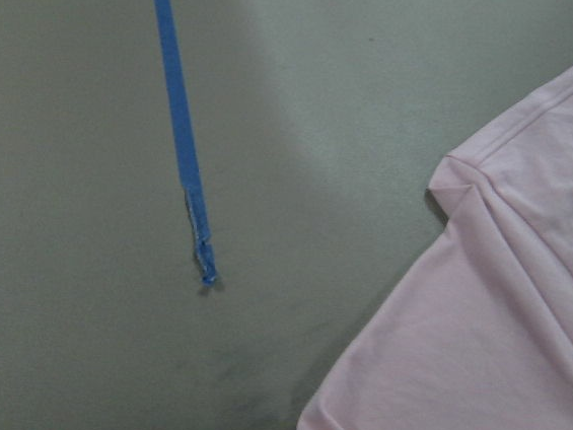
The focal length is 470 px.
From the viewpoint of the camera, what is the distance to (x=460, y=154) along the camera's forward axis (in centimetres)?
24.5

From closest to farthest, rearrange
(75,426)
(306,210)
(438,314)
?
1. (75,426)
2. (438,314)
3. (306,210)

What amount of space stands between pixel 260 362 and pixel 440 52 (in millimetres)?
213

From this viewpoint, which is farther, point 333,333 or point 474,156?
point 474,156

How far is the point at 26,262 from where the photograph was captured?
214 millimetres

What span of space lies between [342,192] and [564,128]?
0.133 metres

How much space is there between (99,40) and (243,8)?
9.0 cm

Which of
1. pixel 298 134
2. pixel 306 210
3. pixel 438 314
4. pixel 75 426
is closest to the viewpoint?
pixel 75 426

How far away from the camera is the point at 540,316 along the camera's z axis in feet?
0.668

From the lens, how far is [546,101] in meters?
0.267

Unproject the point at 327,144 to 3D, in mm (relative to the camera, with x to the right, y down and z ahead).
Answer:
(21, -37, 250)

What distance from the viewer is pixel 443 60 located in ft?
0.930

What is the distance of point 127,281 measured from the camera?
210 mm

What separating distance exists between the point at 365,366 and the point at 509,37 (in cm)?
22.9

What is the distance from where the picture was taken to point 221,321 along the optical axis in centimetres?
20.2

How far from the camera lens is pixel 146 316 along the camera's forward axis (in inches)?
7.97

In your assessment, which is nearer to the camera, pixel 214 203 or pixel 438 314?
pixel 438 314

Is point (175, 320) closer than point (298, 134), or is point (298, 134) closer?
point (175, 320)

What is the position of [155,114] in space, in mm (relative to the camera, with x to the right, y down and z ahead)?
(-71, -55, 258)

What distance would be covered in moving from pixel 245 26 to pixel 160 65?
0.193 ft

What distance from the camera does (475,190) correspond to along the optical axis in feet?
0.746

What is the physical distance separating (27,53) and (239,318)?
0.206 meters

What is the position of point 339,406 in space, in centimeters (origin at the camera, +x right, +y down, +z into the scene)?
(2.1, 7.6, 18.5)
